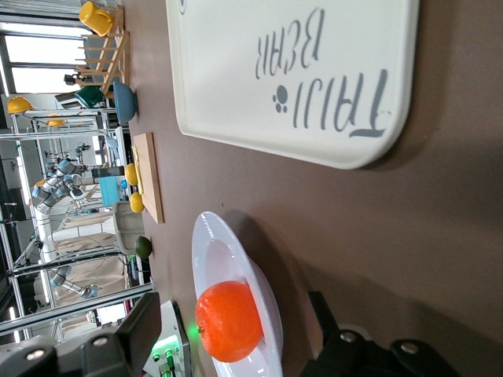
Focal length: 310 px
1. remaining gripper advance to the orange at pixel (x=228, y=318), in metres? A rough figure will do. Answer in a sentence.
Only counting the approach direction, the orange at pixel (x=228, y=318) is forward of the fingertip plane by 0.10 metres.
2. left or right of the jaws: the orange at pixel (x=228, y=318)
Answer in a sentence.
The lateral correction needed for the orange at pixel (x=228, y=318) is to the left.
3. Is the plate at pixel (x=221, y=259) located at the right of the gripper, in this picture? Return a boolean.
False
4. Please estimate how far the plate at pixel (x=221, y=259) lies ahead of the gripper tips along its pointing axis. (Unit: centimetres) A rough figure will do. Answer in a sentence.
Projected onto the approach axis, the distance from the fingertips to the plate at pixel (x=221, y=259) comes to 18 centimetres.
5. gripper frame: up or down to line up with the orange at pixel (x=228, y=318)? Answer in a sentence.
In gripper coordinates, the vertical direction toward the orange at pixel (x=228, y=318) is down.
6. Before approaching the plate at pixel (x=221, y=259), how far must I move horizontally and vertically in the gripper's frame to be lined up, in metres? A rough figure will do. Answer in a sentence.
To center the plate at pixel (x=221, y=259) on the tool axis, the gripper moves 0.02 metres to the left and 0.04 metres down.
